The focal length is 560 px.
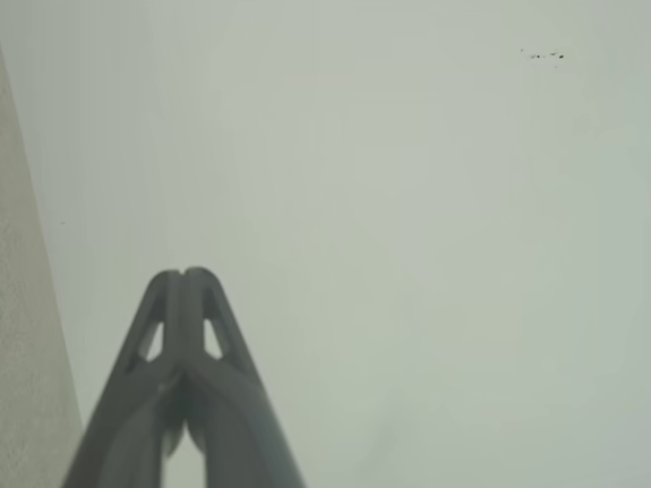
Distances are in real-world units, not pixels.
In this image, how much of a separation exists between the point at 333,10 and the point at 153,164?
0.858 feet

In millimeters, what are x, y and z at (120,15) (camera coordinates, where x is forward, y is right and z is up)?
(537, -206, 235)

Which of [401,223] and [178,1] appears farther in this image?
[401,223]

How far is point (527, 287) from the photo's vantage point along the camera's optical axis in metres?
0.750

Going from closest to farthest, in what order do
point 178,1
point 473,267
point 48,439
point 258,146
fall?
point 48,439
point 178,1
point 258,146
point 473,267

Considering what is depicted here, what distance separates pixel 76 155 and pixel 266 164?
226 millimetres

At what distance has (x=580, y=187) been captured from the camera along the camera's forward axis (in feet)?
2.265

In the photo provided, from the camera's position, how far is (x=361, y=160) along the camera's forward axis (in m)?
0.657

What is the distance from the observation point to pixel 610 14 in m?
0.606

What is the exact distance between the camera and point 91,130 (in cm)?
60.2

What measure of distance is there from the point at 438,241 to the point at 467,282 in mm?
71

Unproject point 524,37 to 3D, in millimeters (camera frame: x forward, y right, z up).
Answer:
(615, 200, 211)

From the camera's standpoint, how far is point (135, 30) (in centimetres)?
54.8

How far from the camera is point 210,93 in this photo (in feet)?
1.971

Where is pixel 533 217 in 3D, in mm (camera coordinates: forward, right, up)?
(702, 236, 30)

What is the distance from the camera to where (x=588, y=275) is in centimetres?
75.4

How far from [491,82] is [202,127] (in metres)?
0.314

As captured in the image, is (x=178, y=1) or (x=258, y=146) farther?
(x=258, y=146)

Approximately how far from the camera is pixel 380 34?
0.598 metres

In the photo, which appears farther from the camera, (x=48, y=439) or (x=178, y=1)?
(x=178, y=1)

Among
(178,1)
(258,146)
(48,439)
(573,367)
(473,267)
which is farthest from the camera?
(573,367)

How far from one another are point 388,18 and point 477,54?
104 millimetres

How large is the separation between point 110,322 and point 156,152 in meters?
0.261
